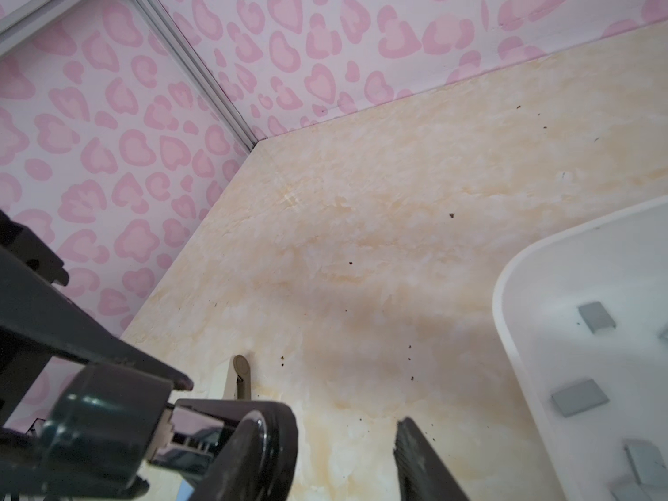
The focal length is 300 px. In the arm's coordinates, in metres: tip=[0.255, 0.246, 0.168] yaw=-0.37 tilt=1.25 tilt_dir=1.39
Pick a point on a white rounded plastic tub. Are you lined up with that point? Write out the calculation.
White rounded plastic tub: pixel (660, 258)
Spot straight below the gripper: (447, 494)
Offset right in the picture ≈ 0.170 m
Offset up in the picture ≈ 0.103 m
Picture right, in the arm's axes = (cos(yaw), sin(yaw)) = (cos(-0.37), sin(-0.37)) = (0.932, -0.362)
Picture up, in the arm's axes = (-sin(yaw), cos(yaw)) = (0.362, 0.932)
Move = offset right × picture right + offset up × picture up = 0.170 × (0.932, -0.362) + 0.103 × (0.362, 0.932) = (0.196, 0.034) m
New position = tip + move = (0.255, 0.246) + (0.196, 0.034) = (0.451, 0.280) m
Distance to move = √(0.196² + 0.034²) = 0.199 m
Lined up (within 0.02 m)? 0.199 ≥ 0.02, so no
